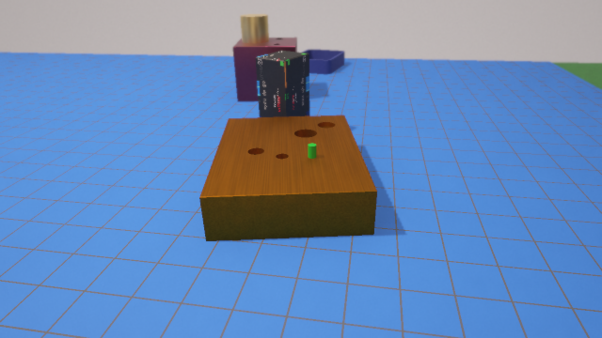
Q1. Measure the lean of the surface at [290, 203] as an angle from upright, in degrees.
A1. 0°

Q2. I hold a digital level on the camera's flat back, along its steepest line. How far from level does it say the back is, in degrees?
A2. 64°

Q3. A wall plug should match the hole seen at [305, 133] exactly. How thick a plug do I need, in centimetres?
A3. 1.8 centimetres

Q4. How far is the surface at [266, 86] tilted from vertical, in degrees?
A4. 0°

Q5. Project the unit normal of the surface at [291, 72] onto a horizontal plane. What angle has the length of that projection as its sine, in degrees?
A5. 90°

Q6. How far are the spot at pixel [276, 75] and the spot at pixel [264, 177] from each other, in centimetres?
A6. 13.5 centimetres

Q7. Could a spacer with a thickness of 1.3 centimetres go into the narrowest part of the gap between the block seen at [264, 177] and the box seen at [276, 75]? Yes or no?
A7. no

